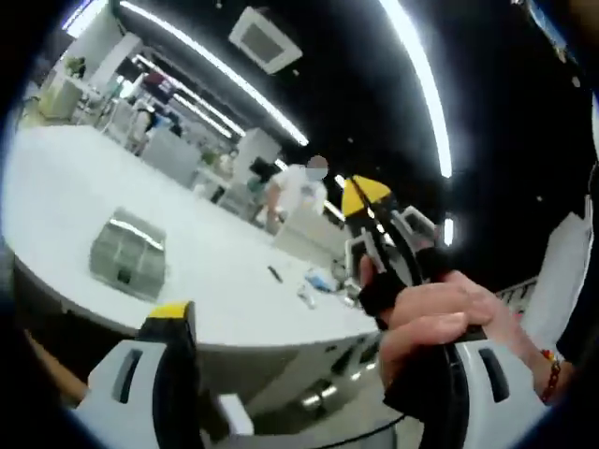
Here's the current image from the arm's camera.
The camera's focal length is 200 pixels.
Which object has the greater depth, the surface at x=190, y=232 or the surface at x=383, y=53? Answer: the surface at x=383, y=53
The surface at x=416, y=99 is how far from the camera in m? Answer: 1.732 m
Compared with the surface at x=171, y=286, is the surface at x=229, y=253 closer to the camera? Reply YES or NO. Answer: NO
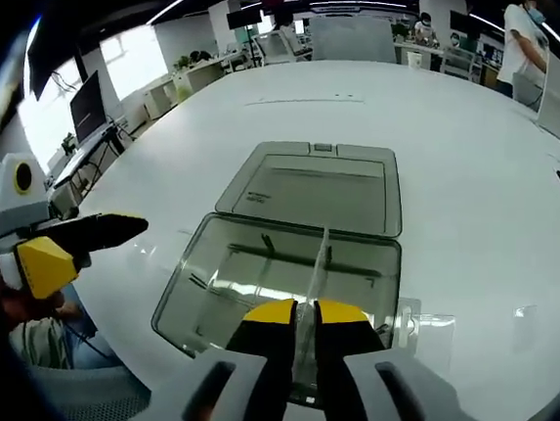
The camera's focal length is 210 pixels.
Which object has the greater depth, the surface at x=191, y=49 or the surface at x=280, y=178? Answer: the surface at x=191, y=49
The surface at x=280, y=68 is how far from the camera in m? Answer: 0.807 m
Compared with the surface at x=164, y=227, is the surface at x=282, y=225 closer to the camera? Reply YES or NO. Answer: YES
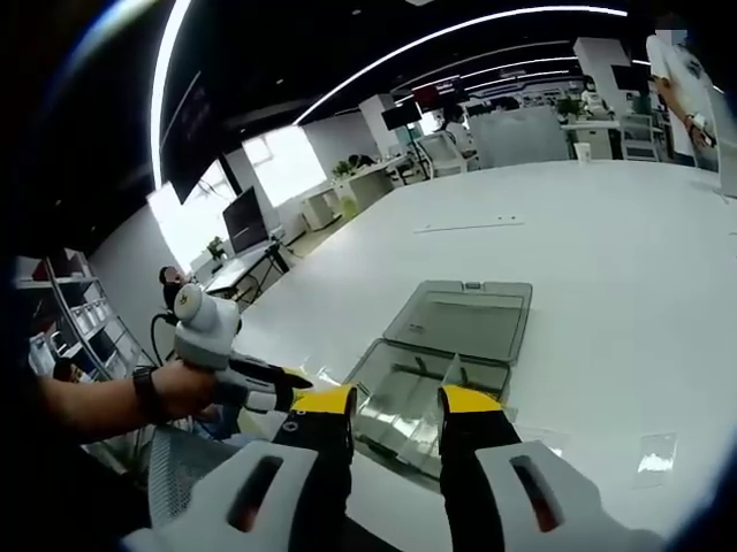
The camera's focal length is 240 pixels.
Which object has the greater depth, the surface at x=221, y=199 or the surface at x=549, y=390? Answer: the surface at x=221, y=199
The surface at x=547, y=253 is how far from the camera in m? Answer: 0.351 m
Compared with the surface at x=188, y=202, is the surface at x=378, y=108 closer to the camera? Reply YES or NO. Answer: NO
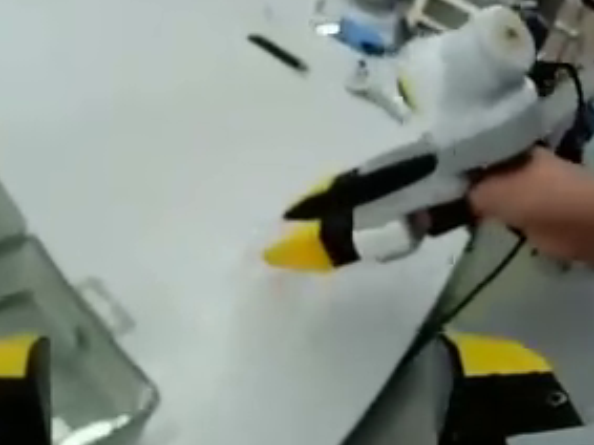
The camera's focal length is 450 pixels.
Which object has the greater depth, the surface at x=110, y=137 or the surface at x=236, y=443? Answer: the surface at x=110, y=137
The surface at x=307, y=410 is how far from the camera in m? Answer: 0.255 m
